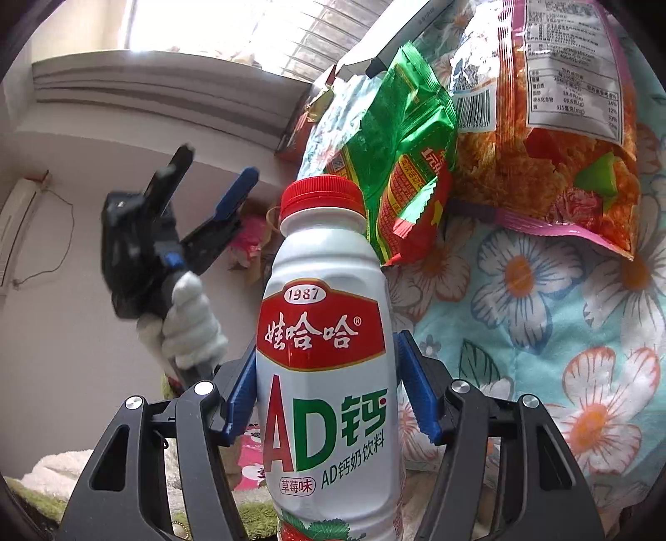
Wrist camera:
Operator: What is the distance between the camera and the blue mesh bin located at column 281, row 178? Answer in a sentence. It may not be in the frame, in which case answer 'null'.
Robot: null
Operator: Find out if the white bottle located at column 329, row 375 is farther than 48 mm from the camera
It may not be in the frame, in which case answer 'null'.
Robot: Yes.
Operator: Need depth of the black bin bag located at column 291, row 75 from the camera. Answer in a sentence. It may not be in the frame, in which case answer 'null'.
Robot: null
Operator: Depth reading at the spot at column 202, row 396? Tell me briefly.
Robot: Around 71 mm.
